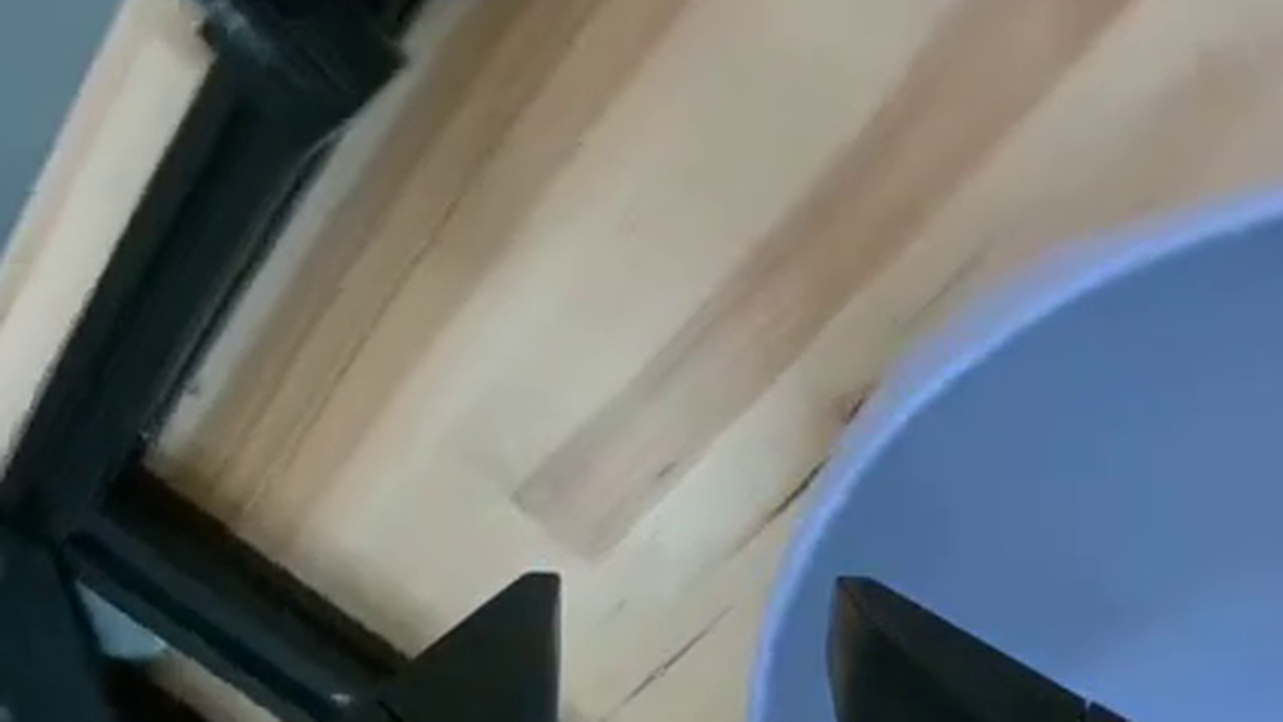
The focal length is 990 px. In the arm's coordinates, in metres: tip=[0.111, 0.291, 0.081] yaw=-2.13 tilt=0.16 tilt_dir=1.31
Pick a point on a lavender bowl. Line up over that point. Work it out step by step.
Lavender bowl: at (1223, 568)
Where the gripper would land: (750, 363)
Error right in the image ~ 0.089 m
Error up in the image ~ -0.031 m
Image right, in the arm's axes = (cos(yaw), sin(yaw)) = (cos(-2.13), sin(-2.13)) = (-0.531, -0.848)
Image up, in the arm's axes = (-sin(yaw), cos(yaw)) = (0.848, -0.531)
Move = error right * image right + error up * image up = 0.089 * (-0.531, -0.848) + (-0.031) * (0.848, -0.531) = (-0.074, -0.059) m
New position = tip + move = (0.111, 0.291) + (-0.074, -0.059) = (0.037, 0.232) m
Distance to move = sqrt((-0.074)**2 + (-0.059)**2) = 0.095 m
Lined up before moving (within 0.02 m)? 0.095 >= 0.02, so no
